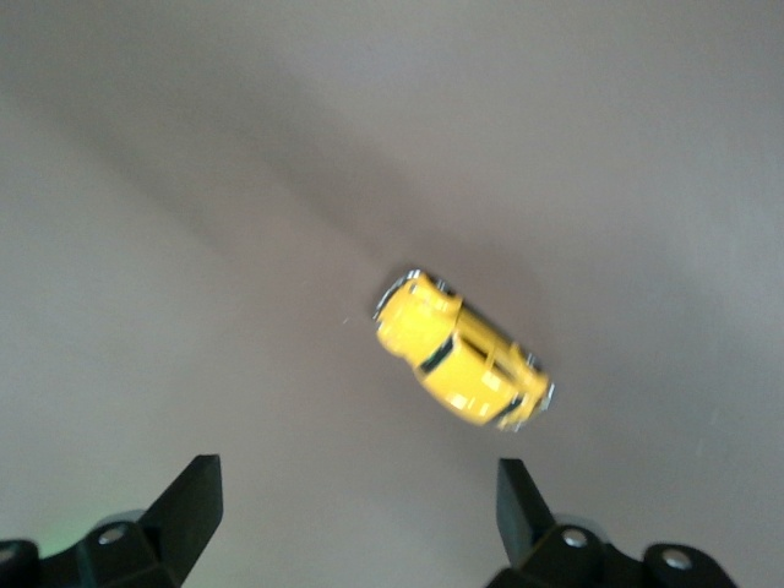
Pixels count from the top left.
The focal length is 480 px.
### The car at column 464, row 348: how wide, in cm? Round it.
To grasp the car at column 464, row 348, the gripper must open about 5 cm.

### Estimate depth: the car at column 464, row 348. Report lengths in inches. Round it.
In this image, the depth of the car at column 464, row 348 is roughly 10 in.

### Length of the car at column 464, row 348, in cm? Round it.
The object referred to as the car at column 464, row 348 is roughly 11 cm long.

